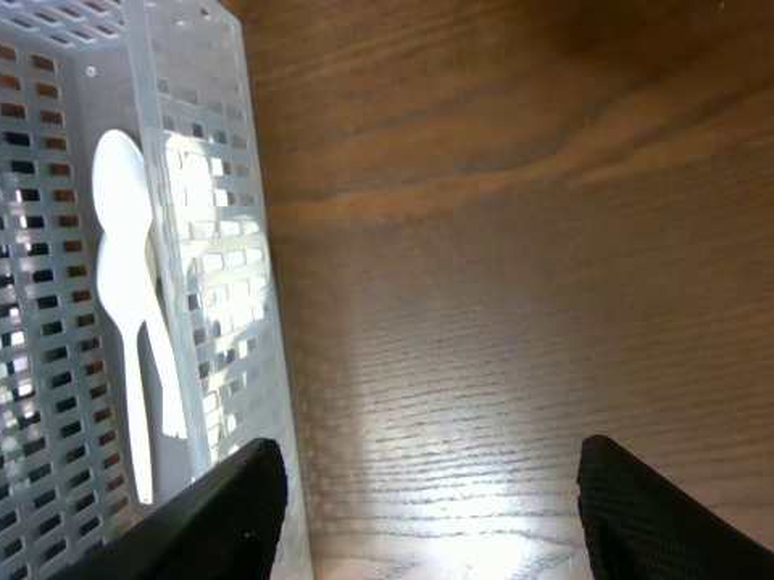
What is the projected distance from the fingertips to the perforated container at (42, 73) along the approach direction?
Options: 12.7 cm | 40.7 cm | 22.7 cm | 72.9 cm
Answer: 22.7 cm
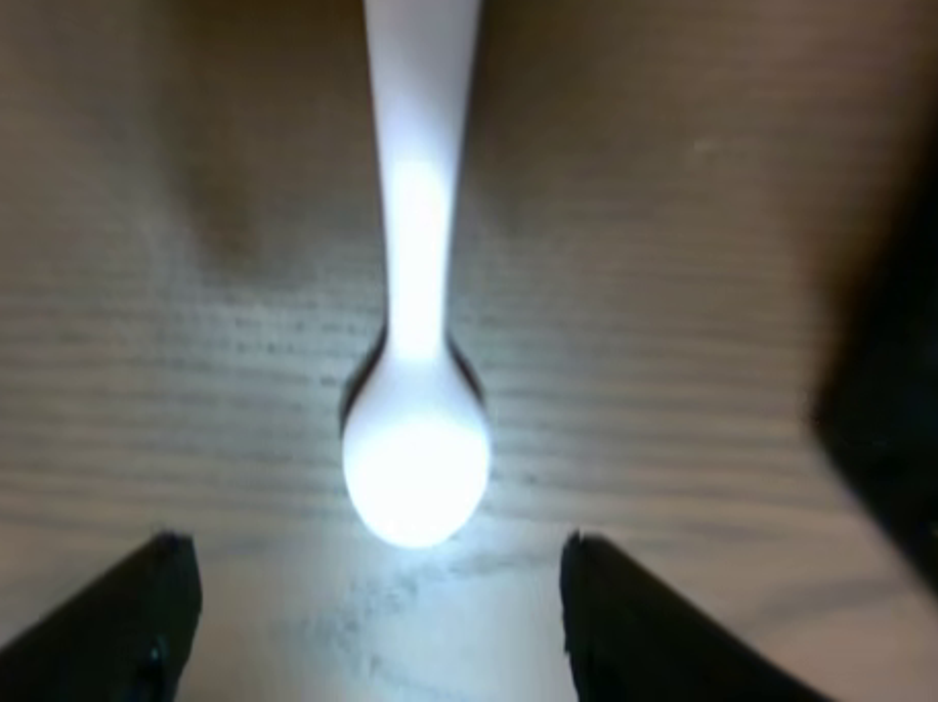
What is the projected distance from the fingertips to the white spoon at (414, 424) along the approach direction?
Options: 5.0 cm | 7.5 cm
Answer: 5.0 cm
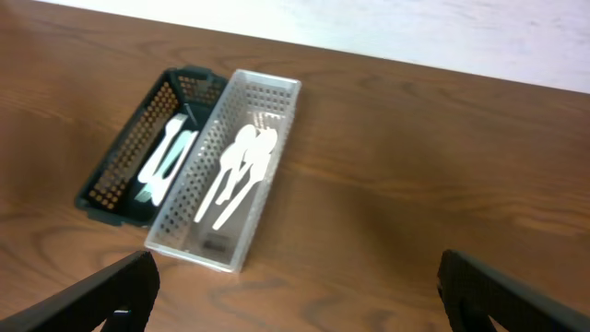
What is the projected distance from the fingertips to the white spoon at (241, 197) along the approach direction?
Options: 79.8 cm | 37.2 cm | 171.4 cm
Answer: 37.2 cm
